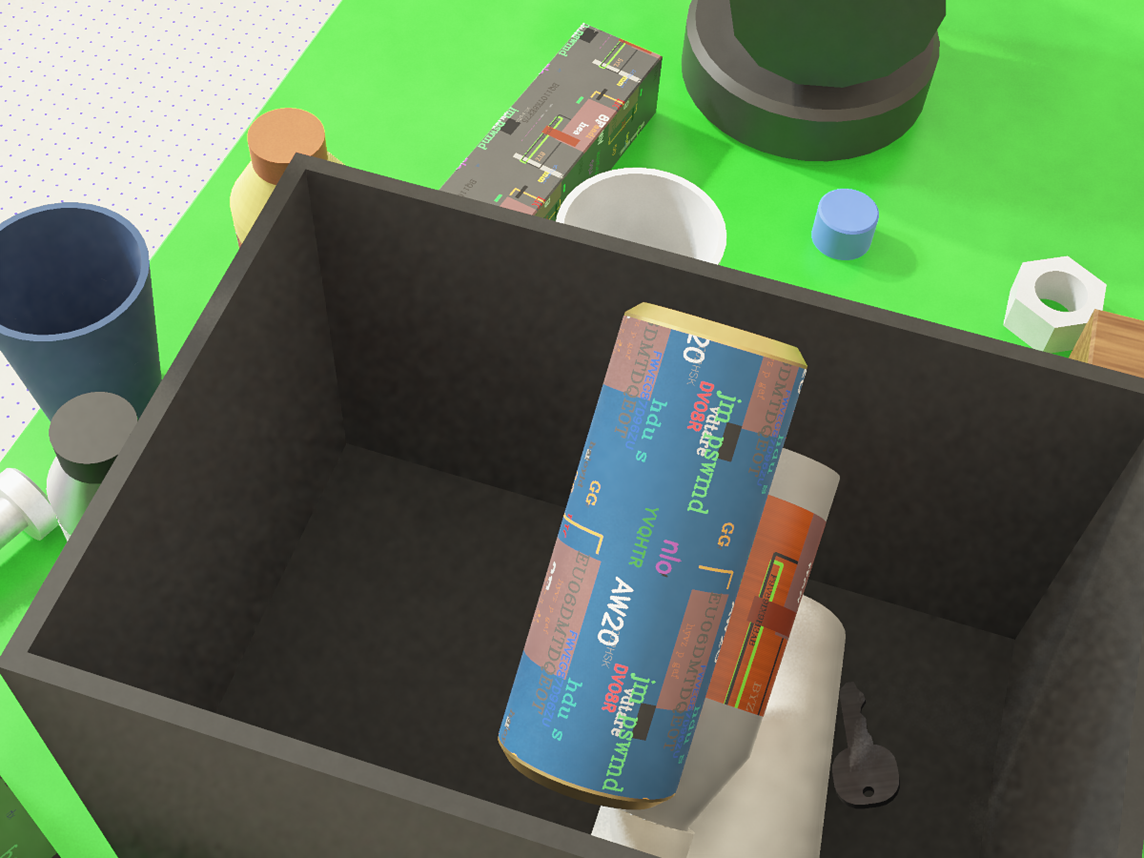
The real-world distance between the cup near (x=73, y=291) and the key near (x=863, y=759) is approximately 14.6 in.
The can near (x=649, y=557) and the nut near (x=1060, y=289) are 14.9 in apart.
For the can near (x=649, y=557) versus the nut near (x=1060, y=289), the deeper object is the nut.
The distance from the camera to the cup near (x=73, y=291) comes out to 24.9 in.
